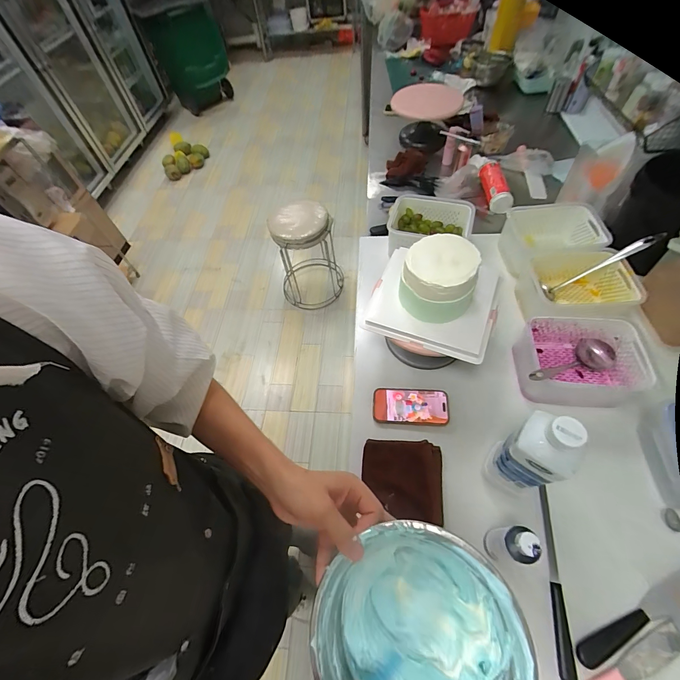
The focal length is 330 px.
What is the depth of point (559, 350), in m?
0.603
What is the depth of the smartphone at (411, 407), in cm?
68.0
